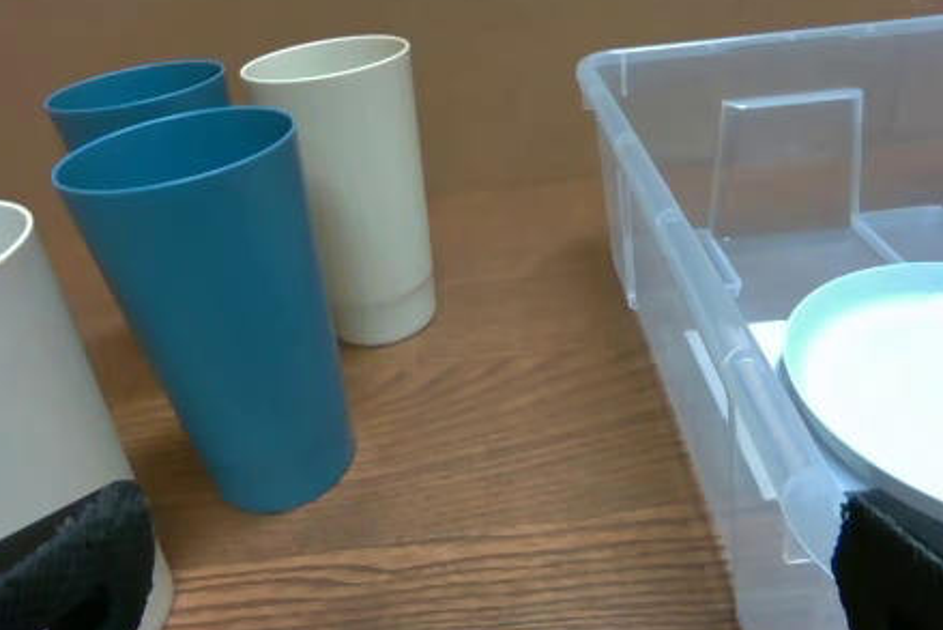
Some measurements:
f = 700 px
Query: If the gripper's lateral error is its position minus the blue cup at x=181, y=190's, with leftward positive in the camera view, is that error positive or negative?
Result: negative
Query: If I push the blue cup from its right side, will it move away from the centre or toward the centre of the photo?
Result: away from the centre
